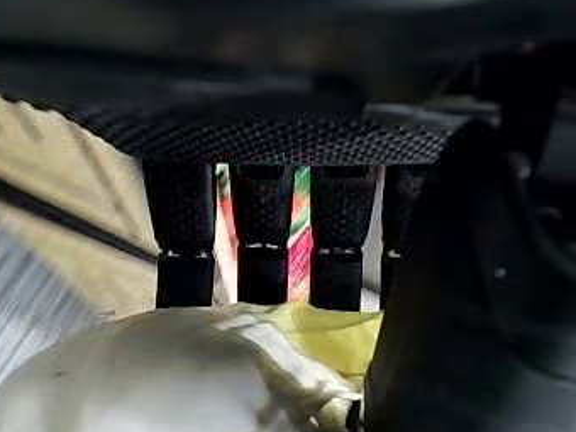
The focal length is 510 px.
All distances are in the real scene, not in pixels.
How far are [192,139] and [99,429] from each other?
48mm

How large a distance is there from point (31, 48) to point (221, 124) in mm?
27

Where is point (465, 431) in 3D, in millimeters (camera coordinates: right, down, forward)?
(21, 25, 57)

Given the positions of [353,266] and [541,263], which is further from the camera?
[353,266]

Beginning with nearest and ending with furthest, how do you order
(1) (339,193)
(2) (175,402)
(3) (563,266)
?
(3) (563,266), (2) (175,402), (1) (339,193)

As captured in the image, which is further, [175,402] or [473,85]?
[175,402]

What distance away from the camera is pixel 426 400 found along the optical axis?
60 mm

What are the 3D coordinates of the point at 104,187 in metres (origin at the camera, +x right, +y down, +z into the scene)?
(-0.255, -0.037, 0.744)

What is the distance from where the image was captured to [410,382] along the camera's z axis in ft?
0.200

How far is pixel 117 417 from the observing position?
77 millimetres

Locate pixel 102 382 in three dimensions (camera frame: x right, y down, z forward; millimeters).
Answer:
(-30, 27, 82)

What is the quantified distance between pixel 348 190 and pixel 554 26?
0.324ft

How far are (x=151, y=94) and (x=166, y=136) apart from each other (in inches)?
0.84

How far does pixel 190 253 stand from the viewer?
0.153 meters

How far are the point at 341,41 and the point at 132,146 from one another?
0.162ft

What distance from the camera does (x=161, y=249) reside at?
0.155 meters

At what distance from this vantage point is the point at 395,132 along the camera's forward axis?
0.261ft

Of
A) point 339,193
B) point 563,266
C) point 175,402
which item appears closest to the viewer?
point 563,266

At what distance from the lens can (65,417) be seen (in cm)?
7.8

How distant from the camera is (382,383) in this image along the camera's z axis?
6.7 centimetres

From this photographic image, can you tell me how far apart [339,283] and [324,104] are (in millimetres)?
104

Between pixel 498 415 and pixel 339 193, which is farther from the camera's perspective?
pixel 339 193

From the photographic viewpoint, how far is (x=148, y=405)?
0.079 meters
